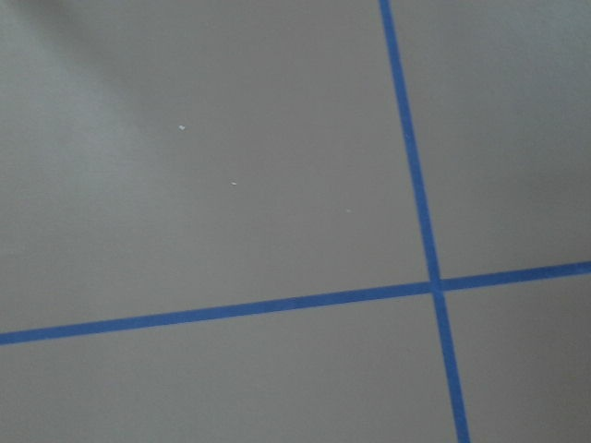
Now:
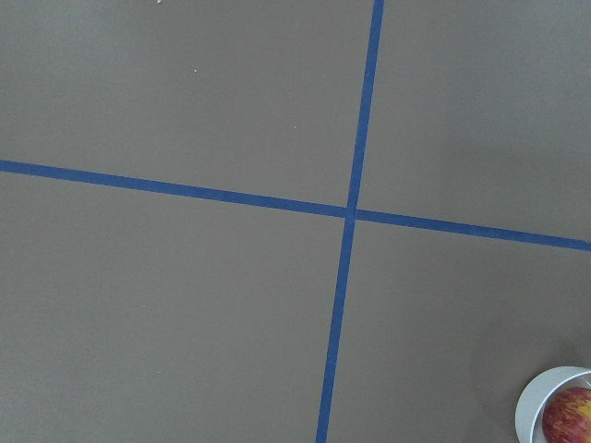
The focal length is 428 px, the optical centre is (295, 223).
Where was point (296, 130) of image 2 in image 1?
[353, 215]
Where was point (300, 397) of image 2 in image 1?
out of view
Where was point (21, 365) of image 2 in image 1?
out of view
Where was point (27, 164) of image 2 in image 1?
[94, 323]
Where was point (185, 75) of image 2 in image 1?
[226, 191]
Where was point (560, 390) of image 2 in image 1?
out of view
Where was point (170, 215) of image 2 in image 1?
[247, 338]
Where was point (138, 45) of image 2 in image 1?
[173, 175]
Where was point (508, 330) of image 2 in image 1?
out of view
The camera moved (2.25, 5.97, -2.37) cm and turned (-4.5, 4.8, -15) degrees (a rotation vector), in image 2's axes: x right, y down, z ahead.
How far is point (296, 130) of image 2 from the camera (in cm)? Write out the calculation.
In image 1: (353, 215)
Lens distortion: small
Corrected for the turn = (353, 215) rotated by (4.5, -4.8, 15) degrees = (322, 192)
Parallax in y = 192 - 130 = 62 px
Pixels from centre = 192 - 223 = -31 px
Depth = (focal length * move down - pixels from centre * move ahead) / parallax = (428 * 5.97 - (-31) * (-2.37)) / 62 = (2555.16 - 73.47) / 62 = 2481.69 / 62 = 40.0 cm
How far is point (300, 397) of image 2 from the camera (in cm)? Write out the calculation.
In image 1: out of view, so can't triangulate
Depth ~ 40.2 cm
